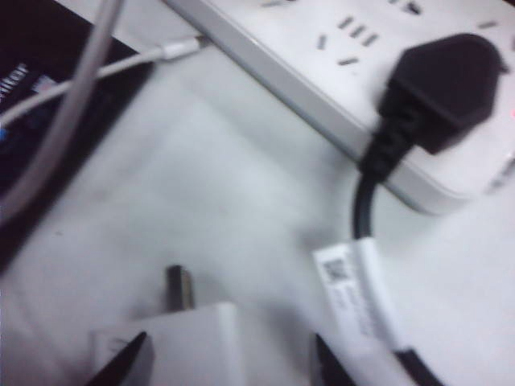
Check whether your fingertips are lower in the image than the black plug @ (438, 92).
yes
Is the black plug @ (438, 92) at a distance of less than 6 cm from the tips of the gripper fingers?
no
